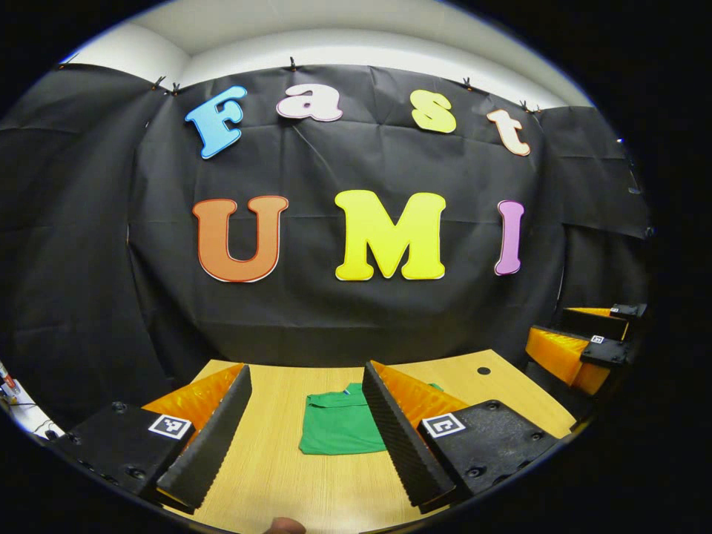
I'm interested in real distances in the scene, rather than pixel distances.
Question: Quick check: how far is point <354, 440> from point <300, 355>?
Answer: Best guess: 15in.

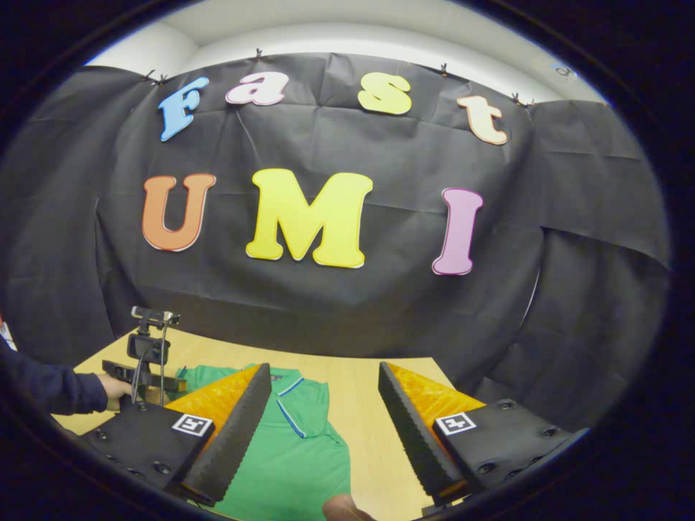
Question: Quick check: how far is point <447, 277> from point <189, 213>?
Answer: Best guess: 35in.

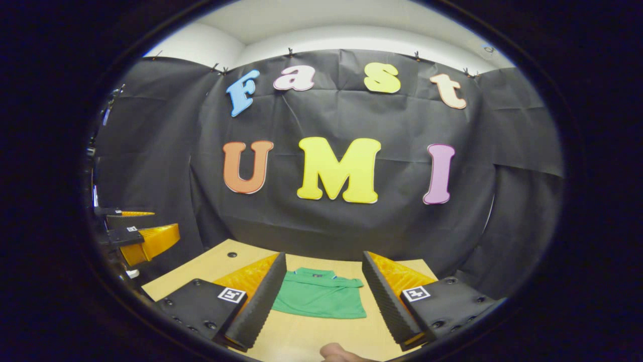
Question: Quick check: how far is point <442, 132> from point <286, 212>?
Answer: Best guess: 35in.

